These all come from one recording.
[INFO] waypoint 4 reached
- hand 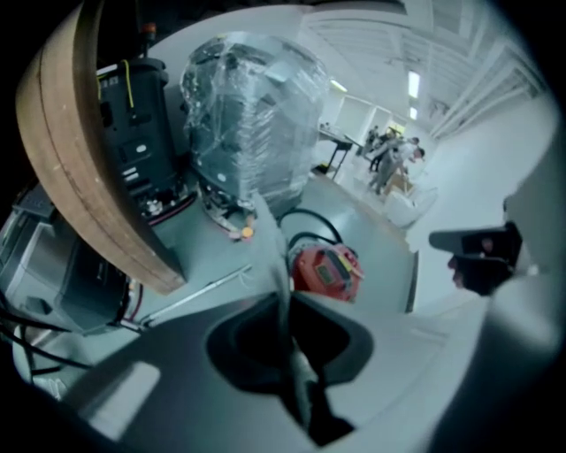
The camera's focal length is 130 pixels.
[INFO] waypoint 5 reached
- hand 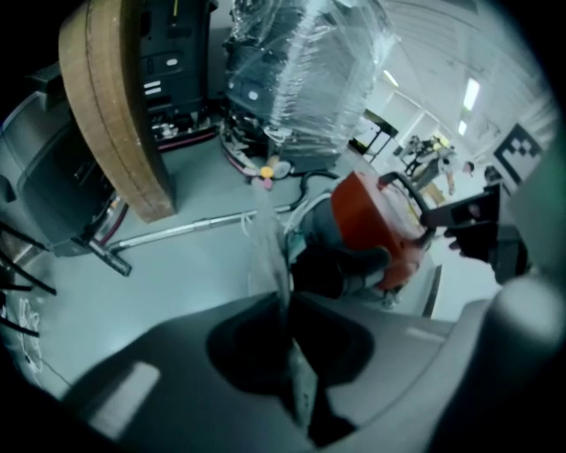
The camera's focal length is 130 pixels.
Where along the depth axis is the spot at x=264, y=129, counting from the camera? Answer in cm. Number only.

50.7

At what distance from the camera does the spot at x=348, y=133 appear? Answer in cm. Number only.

67.2

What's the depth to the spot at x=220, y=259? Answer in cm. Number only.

45.4

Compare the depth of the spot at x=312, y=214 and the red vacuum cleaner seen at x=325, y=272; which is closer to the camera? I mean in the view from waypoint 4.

red vacuum cleaner seen at x=325, y=272

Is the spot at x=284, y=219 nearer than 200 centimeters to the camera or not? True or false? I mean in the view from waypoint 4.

true

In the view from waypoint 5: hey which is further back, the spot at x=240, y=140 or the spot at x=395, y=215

spot at x=240, y=140

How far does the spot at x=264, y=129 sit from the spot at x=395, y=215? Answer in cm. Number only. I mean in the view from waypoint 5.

59.6

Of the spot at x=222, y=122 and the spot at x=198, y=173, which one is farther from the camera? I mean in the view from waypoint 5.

spot at x=222, y=122

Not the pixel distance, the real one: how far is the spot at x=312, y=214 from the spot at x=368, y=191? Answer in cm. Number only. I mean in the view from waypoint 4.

218.9

